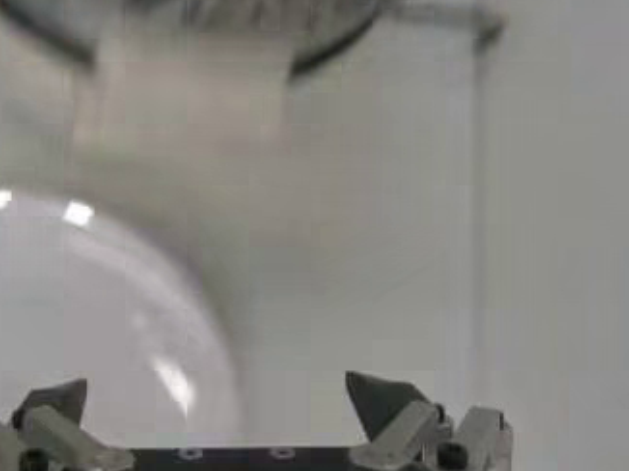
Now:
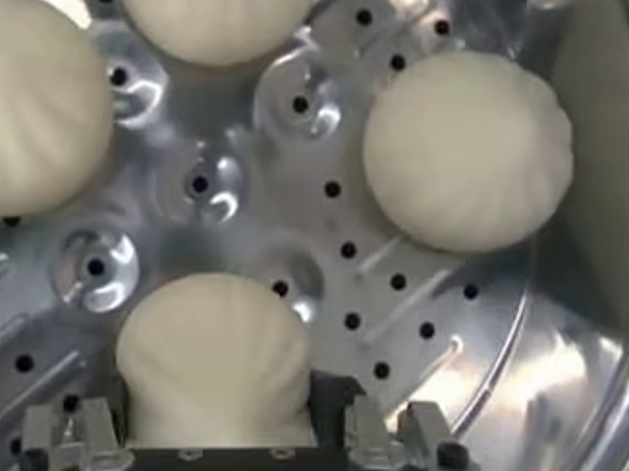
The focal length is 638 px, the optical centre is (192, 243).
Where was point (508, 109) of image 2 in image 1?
out of view
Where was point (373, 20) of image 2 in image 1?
out of view
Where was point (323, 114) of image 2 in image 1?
out of view
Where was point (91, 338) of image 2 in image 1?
out of view
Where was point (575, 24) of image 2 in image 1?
out of view
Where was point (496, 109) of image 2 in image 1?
out of view
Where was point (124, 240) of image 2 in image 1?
out of view
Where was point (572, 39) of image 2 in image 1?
out of view
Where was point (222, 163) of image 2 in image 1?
out of view
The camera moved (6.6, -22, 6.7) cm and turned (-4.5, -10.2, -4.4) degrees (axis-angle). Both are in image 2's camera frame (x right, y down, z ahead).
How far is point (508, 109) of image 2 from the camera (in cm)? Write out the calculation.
Match in image 1: out of view, so can't triangulate
Depth: about 21.1 cm
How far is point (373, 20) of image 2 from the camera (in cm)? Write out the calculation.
Match in image 1: out of view, so can't triangulate
Depth: about 25.4 cm
